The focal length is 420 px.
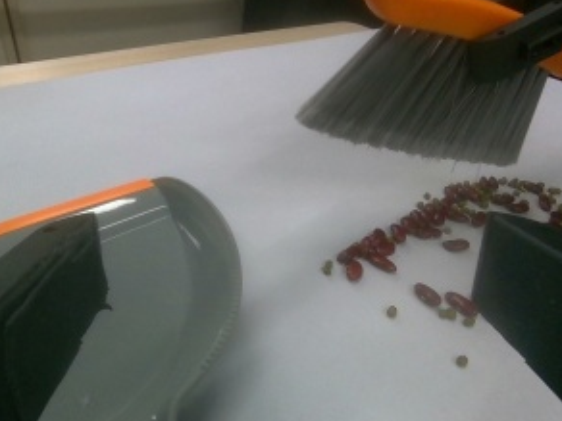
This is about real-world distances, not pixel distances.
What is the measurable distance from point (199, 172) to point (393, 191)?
134mm

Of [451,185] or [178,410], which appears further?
[451,185]

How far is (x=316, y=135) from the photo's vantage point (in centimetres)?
34.1

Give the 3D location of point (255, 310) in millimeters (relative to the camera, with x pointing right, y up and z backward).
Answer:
(-13, -47, -198)

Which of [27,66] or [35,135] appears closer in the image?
[35,135]

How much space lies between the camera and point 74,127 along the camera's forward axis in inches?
11.65

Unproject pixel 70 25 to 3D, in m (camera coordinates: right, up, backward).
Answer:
(-0.687, 0.603, -1.294)

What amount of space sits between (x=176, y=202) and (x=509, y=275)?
180 mm

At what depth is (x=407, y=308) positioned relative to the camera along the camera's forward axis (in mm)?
215

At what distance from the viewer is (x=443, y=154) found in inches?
8.84

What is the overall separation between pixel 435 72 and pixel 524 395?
5.81 inches

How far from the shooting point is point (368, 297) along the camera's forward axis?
216 mm

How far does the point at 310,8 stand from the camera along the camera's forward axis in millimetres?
1382

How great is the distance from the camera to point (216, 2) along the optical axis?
159.5 cm

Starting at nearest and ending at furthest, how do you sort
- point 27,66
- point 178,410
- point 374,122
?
1. point 178,410
2. point 374,122
3. point 27,66

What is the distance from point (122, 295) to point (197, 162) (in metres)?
0.12

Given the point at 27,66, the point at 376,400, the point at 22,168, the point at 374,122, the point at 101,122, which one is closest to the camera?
the point at 376,400

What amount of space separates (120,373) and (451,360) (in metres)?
0.14

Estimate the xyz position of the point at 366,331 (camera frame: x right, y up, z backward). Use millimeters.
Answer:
(39, -56, -199)

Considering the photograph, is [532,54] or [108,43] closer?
[532,54]

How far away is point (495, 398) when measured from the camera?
0.18 meters

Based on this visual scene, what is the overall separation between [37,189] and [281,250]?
15.0cm

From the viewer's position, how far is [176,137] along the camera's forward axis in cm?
30.7
